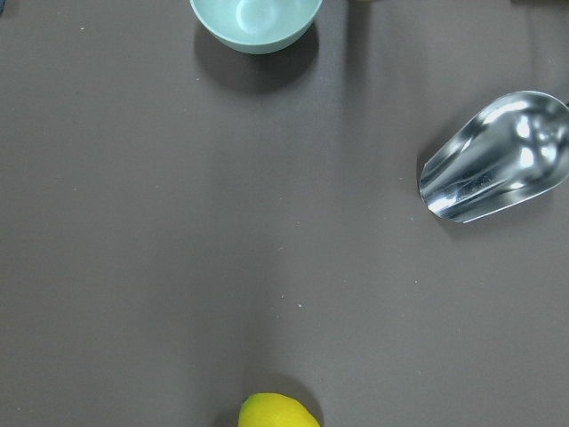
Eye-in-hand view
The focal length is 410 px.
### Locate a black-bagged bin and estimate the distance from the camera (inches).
black-bagged bin not visible

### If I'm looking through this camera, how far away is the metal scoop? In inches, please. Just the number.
15.6

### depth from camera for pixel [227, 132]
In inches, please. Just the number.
17.1

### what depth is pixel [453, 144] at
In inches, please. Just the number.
15.8

